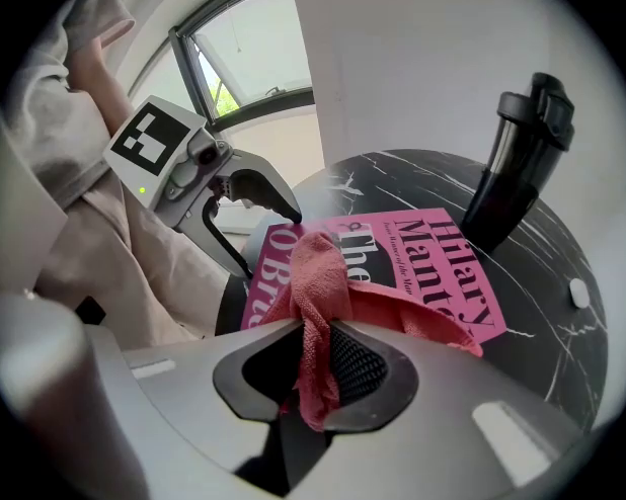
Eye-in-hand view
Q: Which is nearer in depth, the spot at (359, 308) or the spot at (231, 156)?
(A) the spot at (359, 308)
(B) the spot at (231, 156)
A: (A) the spot at (359, 308)
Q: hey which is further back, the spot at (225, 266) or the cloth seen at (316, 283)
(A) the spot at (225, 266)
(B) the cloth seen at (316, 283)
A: (A) the spot at (225, 266)
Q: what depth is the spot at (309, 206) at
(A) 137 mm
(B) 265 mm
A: (B) 265 mm
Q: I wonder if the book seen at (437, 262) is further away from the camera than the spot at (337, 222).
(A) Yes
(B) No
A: (B) No
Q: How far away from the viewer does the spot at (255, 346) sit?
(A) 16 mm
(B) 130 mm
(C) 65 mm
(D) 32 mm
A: (C) 65 mm
